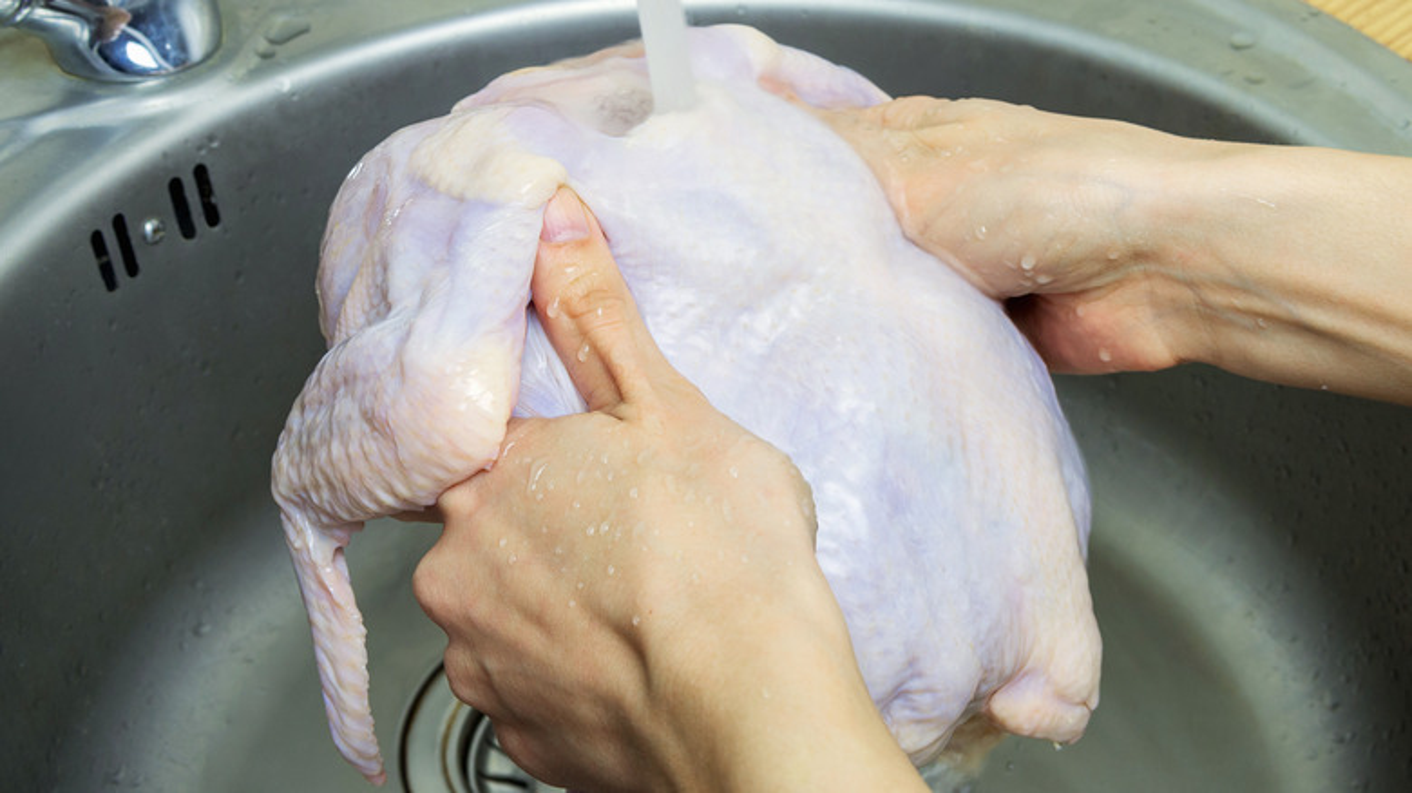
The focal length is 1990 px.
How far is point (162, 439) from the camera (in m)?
0.793
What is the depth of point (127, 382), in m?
0.769
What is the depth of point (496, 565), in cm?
55.5
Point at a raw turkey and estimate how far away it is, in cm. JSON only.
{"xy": [730, 324], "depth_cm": 60.9}
